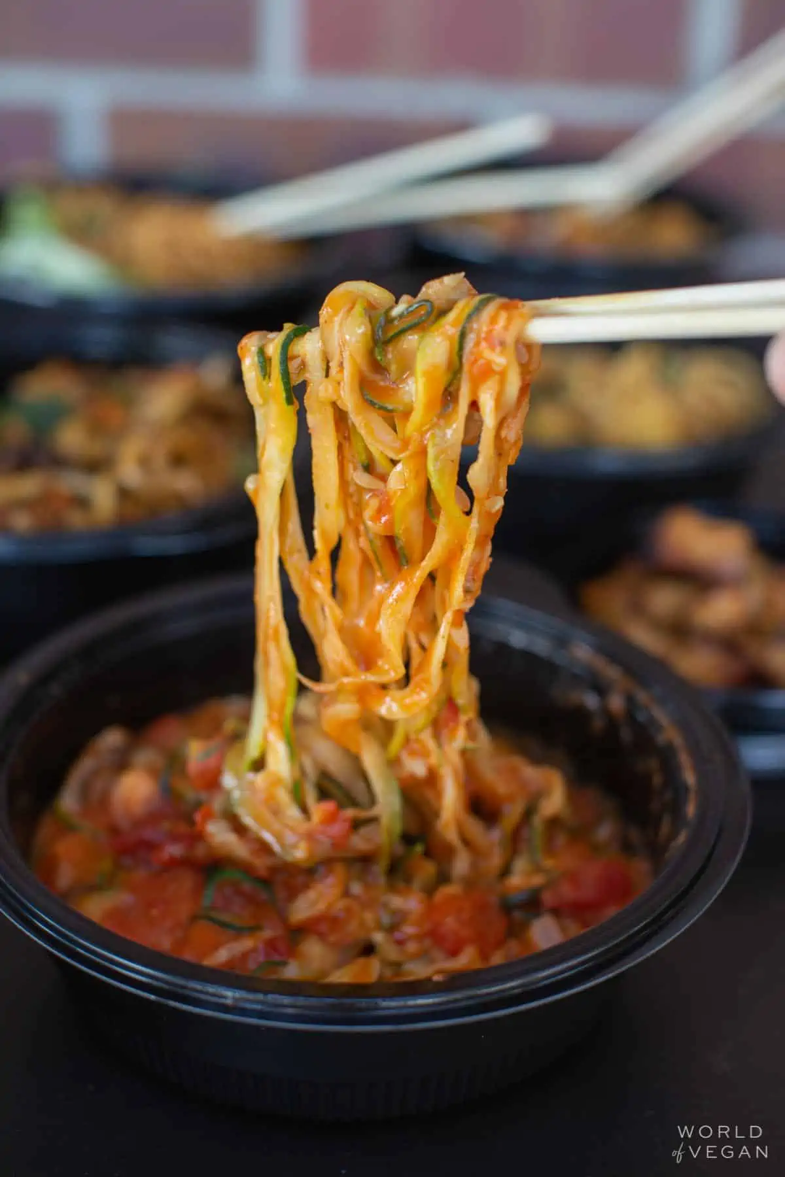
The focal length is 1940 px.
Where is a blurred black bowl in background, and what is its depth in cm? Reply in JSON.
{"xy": [571, 270], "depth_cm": 86.0}
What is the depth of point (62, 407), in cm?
76.9
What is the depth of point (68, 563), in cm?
64.4
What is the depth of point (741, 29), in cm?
94.3
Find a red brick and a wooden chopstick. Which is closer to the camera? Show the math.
Red brick: at (256, 140), depth: about 99.5 cm
Wooden chopstick: at (462, 199), depth: about 87.6 cm
Compare the depths: 87.6 < 99.5
Closer to the camera: wooden chopstick
